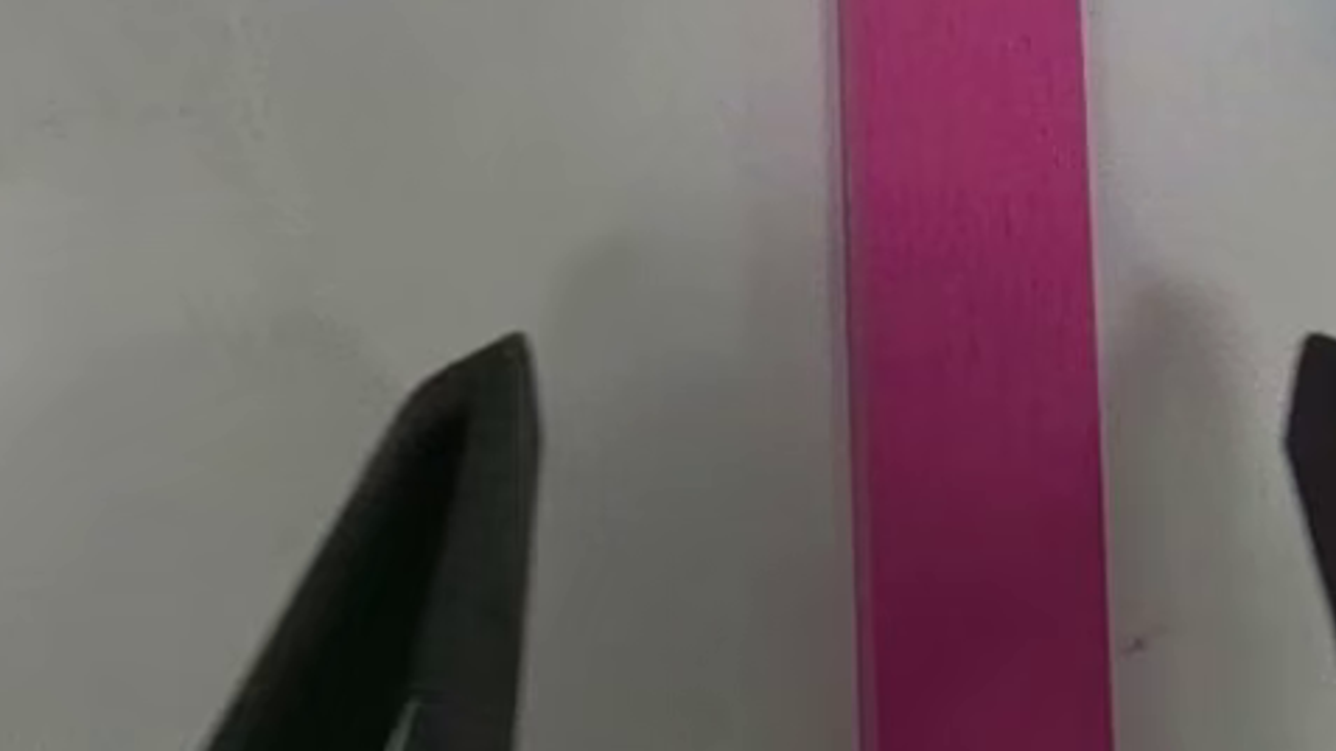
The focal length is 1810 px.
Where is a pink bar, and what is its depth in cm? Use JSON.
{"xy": [987, 724], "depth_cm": 13.1}
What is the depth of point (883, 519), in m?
0.13
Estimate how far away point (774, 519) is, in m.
0.14
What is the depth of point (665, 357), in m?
0.14
